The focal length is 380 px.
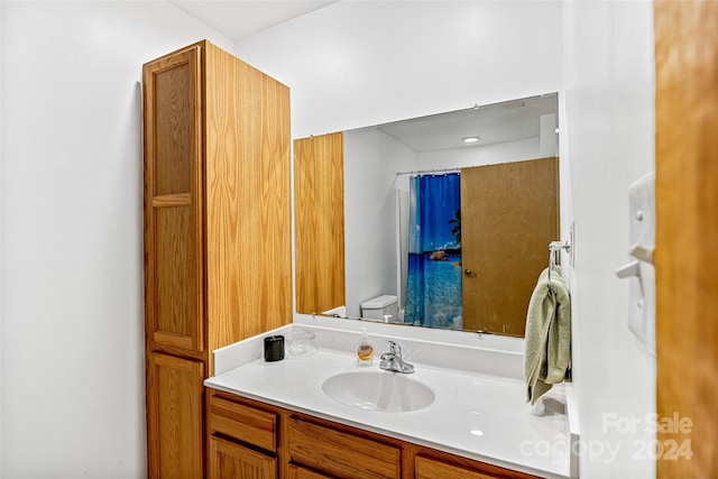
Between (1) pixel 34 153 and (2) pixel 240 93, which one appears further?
(2) pixel 240 93

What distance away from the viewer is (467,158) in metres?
1.58

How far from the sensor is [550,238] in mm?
1420

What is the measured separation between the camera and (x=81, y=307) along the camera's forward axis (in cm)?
155

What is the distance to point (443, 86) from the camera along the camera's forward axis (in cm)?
164

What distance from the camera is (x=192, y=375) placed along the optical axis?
159 centimetres

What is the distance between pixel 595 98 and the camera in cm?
47

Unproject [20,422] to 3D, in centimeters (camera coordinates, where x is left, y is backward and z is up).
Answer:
(124, -138, -67)

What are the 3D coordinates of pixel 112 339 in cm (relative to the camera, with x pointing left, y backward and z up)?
(108, -165, -44)

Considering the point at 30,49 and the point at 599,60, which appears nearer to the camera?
the point at 599,60

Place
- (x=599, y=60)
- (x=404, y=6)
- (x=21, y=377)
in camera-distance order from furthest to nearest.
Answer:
(x=404, y=6) > (x=21, y=377) > (x=599, y=60)

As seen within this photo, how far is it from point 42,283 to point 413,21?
1858 millimetres

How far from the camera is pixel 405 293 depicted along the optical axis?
5.59 feet

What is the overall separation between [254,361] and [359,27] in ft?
5.46

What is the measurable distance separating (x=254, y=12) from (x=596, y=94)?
6.53ft

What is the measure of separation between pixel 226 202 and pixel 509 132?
3.97 feet

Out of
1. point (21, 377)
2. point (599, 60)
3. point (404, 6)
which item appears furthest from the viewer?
point (404, 6)

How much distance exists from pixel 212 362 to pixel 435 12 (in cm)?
177

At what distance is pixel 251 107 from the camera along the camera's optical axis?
1.79 m

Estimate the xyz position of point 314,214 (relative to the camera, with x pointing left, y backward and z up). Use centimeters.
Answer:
(23, -196, 13)

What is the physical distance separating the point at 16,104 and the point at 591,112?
182 cm

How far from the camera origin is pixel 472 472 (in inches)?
40.6

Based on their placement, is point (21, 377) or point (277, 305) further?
point (277, 305)
